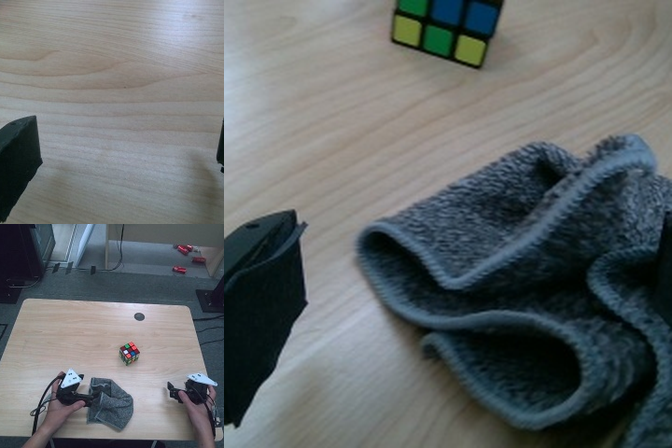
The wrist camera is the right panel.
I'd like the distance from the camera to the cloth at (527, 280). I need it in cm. 12 cm
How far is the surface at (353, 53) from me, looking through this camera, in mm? 218 mm
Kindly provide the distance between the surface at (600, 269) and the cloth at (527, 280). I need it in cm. 2 cm
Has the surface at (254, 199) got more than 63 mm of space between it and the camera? Yes
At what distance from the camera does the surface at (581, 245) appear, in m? 0.11 m
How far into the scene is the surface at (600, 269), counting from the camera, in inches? 5 in
